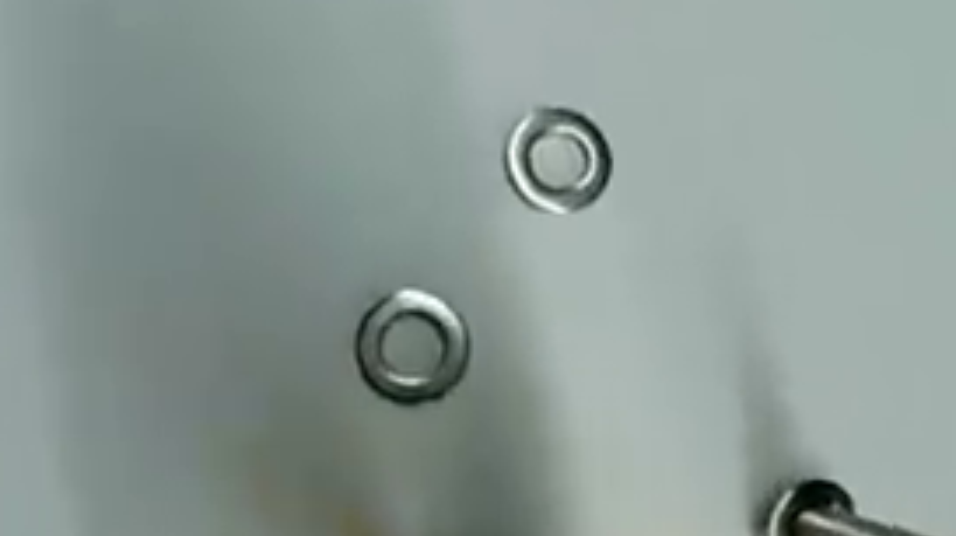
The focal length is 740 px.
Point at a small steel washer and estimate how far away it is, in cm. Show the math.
Location: (555, 127)
Opposite edges: (506, 161), (611, 161)
Span in the image = 611 - 506 = 105 px
Real span ~ 1.9 cm
Depth = focal length * real span / span in the image = 740 * 1.9 / 105 = 13.4 cm
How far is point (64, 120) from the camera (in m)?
0.130
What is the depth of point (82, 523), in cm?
12.1
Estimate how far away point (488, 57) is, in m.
0.134
